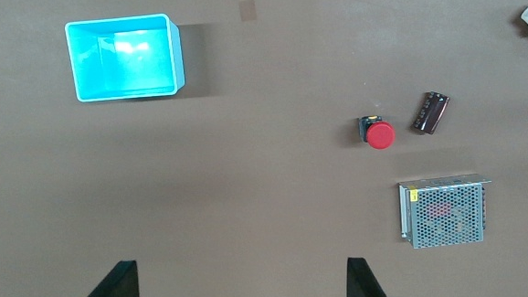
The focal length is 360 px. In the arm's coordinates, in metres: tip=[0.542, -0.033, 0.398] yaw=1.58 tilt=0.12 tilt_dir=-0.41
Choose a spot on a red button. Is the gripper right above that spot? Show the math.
Red button: pixel (379, 133)
Spot straight below the gripper: (272, 122)
Gap right in the picture: about 0.150 m
Gap up in the picture: about -0.005 m
Picture right, in the arm's axes = (cos(yaw), sin(yaw)) = (cos(1.58), sin(1.58)) = (-0.009, 1.000)
Picture up, in the arm's axes = (-sin(yaw), cos(yaw)) = (-1.000, -0.009)
Move = gap right * picture right + gap up * picture up = 0.150 * (-0.009, 1.000) + (-0.005) * (-1.000, -0.009) = (0.004, 0.150) m
Target = tip + move = (0.542, -0.033) + (0.004, 0.150) = (0.546, 0.117) m
Distance to move = sqrt(0.004^2 + 0.150^2) = 0.150 m
Lined up (within 0.02 m)? 0.150 >= 0.02, so no
